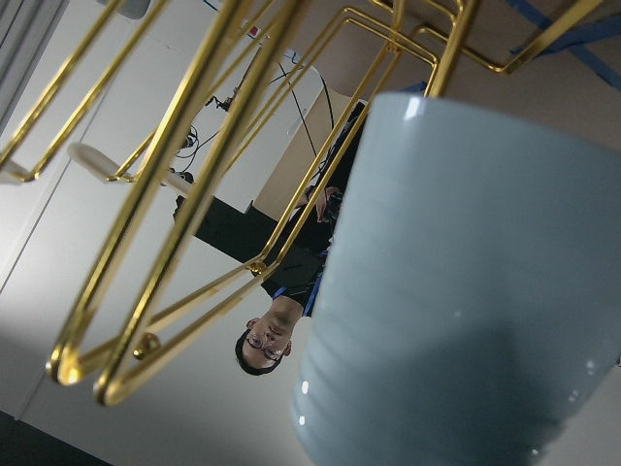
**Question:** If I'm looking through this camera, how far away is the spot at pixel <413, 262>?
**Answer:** ~13.8 cm

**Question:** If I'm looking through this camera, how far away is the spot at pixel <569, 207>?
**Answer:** ~11.7 cm

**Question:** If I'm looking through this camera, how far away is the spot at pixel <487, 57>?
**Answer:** ~28.6 cm

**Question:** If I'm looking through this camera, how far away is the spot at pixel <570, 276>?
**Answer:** ~12.2 cm

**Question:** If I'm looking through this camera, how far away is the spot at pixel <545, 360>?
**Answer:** ~13.2 cm

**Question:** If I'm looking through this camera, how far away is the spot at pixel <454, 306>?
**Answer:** ~13.2 cm

